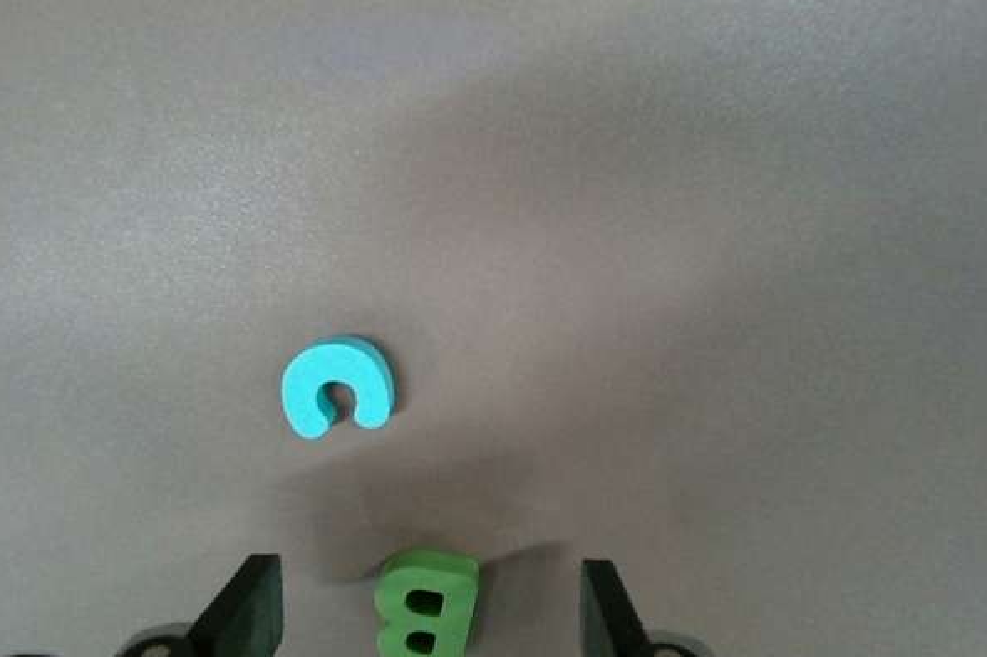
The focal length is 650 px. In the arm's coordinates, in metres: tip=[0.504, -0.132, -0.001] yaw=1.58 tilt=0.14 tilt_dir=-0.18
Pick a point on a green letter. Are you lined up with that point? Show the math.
Green letter: at (426, 592)
Spot straight below the gripper: (430, 601)
Gap right in the picture ≈ -0.001 m
Gap up in the picture ≈ 0.000 m
Picture right, in the arm's axes = (cos(yaw), sin(yaw)) = (cos(1.58), sin(1.58)) = (-0.009, 1.000)
Picture up, in the arm's axes = (-sin(yaw), cos(yaw)) = (-1.000, -0.009)
Move = gap right · picture right + gap up · picture up = -0.001 · (-0.009, 1.000) + 0.000 · (-1.000, -0.009) = (0.000, -0.001) m
Target = tip + move = (0.504, -0.132) + (0.000, -0.001) = (0.504, -0.133) m
Distance to move = √(0.000² + (-0.001)²) = 0.001 m
Lined up (within 0.02 m)? 0.001 < 0.02, so yes
